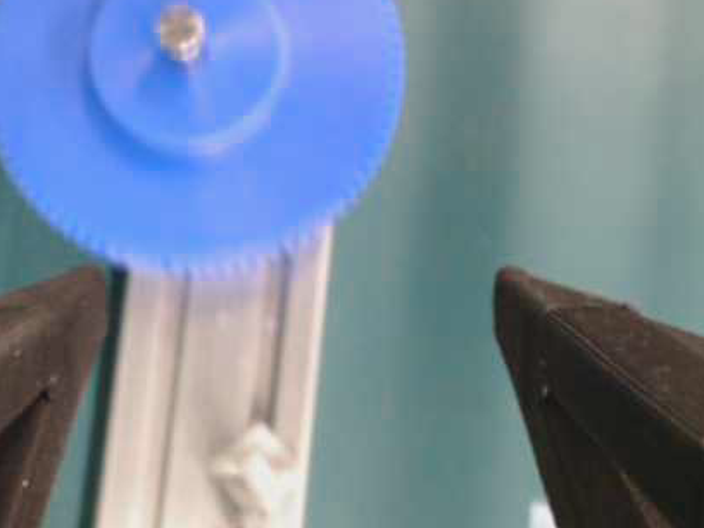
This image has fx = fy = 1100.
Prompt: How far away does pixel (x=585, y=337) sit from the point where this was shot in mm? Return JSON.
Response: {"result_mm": 127}

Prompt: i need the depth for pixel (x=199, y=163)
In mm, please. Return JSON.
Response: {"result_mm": 301}

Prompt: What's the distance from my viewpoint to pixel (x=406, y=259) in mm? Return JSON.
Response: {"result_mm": 357}

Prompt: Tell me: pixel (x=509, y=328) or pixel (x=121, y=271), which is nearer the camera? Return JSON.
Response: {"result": "pixel (x=509, y=328)"}

